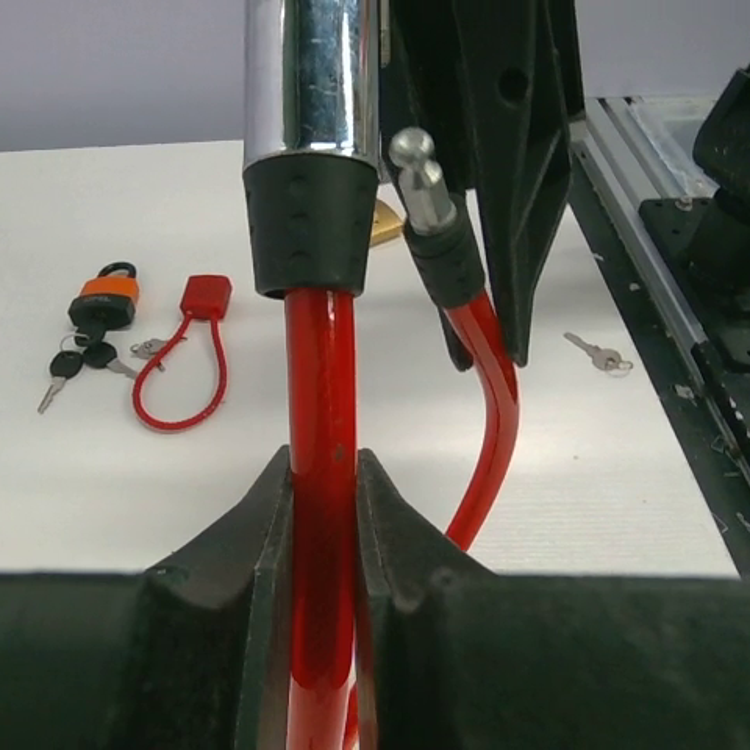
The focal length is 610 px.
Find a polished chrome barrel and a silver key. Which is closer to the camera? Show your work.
Polished chrome barrel: pixel (313, 61), depth: about 9.5 cm
Silver key: pixel (608, 360), depth: about 42.4 cm
Compare the depths: 9.5 < 42.4
Answer: polished chrome barrel
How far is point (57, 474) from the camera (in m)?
0.38
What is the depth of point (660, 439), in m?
0.38
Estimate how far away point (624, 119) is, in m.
0.64
